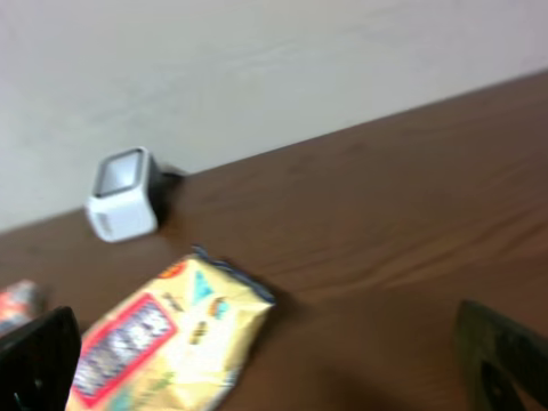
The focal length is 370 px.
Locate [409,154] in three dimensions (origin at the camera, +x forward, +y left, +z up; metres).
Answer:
(0.488, -0.175, 0.066)

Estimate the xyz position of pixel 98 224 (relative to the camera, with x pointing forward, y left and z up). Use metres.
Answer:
(0.502, 0.243, -0.026)

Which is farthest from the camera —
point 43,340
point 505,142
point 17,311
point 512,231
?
point 505,142

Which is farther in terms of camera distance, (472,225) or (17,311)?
(17,311)

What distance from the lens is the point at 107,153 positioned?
62.0 cm

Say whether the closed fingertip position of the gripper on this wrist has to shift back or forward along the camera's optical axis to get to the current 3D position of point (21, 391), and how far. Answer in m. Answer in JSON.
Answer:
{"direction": "back", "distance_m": 0.025}

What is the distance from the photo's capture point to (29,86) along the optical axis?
55.7 cm

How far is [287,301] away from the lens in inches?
13.10

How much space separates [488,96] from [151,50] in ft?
1.660

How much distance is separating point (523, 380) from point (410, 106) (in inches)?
23.10

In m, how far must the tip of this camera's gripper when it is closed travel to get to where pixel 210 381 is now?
0.194

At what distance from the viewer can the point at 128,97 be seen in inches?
22.57

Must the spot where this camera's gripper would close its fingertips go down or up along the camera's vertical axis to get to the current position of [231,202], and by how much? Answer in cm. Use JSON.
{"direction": "up", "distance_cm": 3.8}

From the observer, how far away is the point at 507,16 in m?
0.542

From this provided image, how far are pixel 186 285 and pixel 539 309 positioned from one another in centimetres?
25.7

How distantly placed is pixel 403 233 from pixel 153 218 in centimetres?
32.1

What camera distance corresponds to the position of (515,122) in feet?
1.560

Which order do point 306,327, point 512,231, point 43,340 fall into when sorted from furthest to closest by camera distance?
point 512,231 → point 306,327 → point 43,340

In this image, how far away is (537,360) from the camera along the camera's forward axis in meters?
0.071

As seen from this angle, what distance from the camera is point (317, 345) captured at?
28.7 centimetres

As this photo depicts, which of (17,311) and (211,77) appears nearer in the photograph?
(17,311)

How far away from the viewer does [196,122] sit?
599mm

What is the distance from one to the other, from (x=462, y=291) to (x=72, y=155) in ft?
2.001

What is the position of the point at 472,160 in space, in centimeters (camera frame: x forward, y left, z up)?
(43.4, -22.8, 5.2)

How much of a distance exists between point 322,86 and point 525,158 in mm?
293

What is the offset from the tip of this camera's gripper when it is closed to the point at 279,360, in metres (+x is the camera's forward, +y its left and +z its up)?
(0.191, -0.008, -0.085)

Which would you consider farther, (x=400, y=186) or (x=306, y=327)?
(x=400, y=186)
